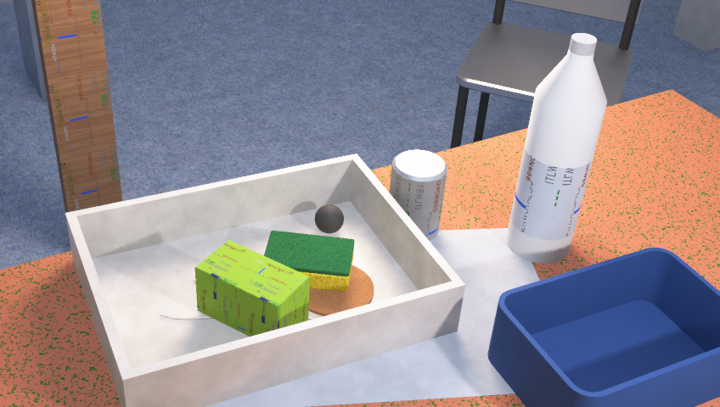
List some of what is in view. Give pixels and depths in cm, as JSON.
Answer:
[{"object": "sponge", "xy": [314, 258], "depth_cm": 113.3}, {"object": "box", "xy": [250, 291], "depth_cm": 102.1}]

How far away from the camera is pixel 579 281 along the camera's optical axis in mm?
1080

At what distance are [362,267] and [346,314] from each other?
18.4 cm

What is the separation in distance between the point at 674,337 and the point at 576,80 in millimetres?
340

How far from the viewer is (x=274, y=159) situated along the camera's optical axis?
9.447ft

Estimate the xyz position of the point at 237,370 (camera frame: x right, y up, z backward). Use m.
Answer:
(-0.132, -0.179, -0.967)

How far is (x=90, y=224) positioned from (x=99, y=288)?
0.146 metres

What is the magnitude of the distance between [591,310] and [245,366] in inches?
17.45

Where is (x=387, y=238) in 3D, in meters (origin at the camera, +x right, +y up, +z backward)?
(0.037, -0.047, -1.204)

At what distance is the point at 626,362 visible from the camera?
3.505 feet

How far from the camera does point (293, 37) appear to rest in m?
3.605

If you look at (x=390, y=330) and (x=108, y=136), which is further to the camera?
(x=108, y=136)

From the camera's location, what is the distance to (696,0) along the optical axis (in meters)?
3.698

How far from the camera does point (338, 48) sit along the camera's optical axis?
11.649 feet

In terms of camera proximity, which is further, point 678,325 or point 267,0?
point 267,0

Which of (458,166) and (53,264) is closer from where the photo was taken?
(53,264)

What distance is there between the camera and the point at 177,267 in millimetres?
1157

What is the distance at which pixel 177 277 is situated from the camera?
114.1 cm
